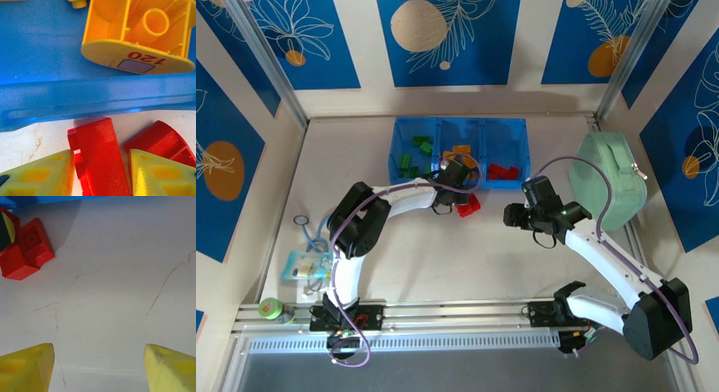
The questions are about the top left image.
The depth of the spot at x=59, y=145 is 105 mm.
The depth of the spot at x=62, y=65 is 106 mm.
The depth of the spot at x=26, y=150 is 101 mm.
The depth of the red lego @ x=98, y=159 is 80 mm.
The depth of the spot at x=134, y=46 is 74 mm.
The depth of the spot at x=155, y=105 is 63 mm.
